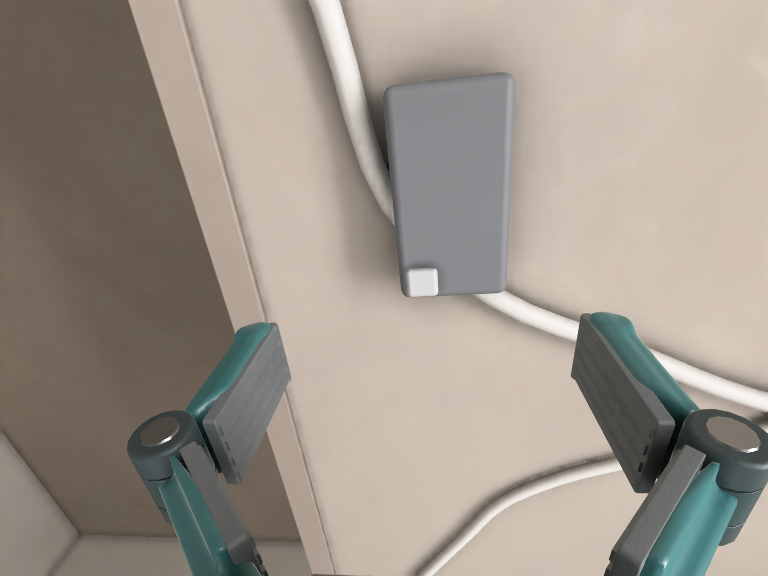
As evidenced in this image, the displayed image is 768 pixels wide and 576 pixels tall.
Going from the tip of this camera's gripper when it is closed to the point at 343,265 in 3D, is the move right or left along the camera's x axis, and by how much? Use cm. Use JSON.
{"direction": "left", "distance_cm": 4.4}

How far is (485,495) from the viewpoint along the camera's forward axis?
41.1 cm

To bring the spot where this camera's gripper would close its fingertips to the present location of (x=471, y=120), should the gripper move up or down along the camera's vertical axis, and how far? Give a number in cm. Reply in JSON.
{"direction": "up", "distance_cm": 10.9}

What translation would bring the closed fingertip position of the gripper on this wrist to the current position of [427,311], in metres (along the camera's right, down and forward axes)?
(0.021, -0.001, 0.178)

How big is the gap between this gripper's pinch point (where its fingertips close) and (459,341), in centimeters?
19.6

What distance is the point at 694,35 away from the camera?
0.707ft

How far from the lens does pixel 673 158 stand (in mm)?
245

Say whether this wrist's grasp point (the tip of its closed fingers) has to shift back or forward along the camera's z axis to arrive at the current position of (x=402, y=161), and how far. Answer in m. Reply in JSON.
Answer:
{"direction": "forward", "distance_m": 0.091}

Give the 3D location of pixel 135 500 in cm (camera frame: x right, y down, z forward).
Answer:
(-110.0, 94.0, 176.2)

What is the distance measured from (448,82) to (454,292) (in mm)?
124

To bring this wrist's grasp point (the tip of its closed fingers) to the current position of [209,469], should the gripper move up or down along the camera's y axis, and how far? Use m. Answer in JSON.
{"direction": "down", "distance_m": 0.019}

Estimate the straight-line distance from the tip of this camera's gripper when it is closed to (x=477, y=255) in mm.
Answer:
129

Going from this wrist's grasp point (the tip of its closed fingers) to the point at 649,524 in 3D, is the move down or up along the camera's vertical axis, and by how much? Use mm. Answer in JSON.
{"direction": "down", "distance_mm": 20}

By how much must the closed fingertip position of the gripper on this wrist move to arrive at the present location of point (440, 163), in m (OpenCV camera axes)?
(0.018, -0.090, 0.090)

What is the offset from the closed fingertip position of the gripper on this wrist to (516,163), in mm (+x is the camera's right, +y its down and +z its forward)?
(71, -99, 120)

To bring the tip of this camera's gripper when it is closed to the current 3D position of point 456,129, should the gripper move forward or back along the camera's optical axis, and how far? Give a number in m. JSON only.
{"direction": "forward", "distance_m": 0.081}

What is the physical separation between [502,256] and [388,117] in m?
0.107

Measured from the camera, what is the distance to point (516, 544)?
0.446 meters

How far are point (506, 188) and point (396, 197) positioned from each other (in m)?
0.063

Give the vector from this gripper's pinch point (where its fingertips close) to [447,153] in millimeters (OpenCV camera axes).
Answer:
(22, -95, 87)
